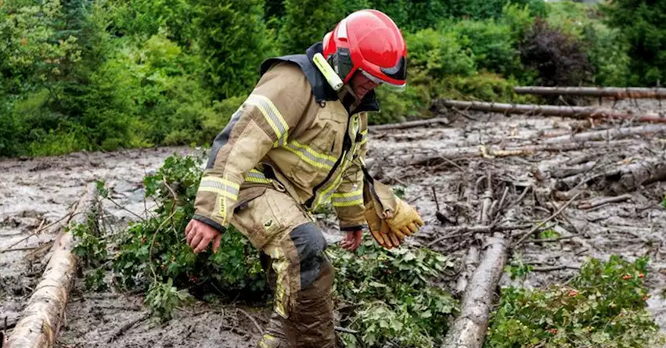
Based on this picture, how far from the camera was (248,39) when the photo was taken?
1640cm

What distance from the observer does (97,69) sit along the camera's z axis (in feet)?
45.4

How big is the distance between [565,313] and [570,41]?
21.1 meters

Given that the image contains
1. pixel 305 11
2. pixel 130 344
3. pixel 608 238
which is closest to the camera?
pixel 130 344

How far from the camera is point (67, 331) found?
522 centimetres

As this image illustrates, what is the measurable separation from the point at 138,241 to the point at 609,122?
13.4 meters

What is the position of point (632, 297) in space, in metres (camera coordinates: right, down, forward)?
(1.91, 0.79, 5.36)

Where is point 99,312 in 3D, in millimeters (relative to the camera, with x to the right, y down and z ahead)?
(-1559, 923, 5601)

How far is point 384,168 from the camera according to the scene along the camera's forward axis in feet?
36.8

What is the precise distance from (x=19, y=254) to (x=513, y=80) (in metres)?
17.7

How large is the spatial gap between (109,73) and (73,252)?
857 centimetres

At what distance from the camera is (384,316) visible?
16.4 ft

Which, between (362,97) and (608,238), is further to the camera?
(608,238)

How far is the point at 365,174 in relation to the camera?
4.70 meters

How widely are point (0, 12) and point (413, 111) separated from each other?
936 centimetres

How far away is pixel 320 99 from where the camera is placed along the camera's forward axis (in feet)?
13.0

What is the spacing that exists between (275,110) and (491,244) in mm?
3446

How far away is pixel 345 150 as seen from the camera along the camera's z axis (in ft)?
13.9

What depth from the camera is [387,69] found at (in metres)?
3.96

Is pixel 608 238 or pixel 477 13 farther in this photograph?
pixel 477 13

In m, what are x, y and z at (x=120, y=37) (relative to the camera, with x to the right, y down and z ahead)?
(-5.29, -3.38, 21.02)

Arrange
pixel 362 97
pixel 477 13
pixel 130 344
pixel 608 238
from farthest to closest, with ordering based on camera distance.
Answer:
pixel 477 13
pixel 608 238
pixel 130 344
pixel 362 97

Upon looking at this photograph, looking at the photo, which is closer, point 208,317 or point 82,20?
point 208,317
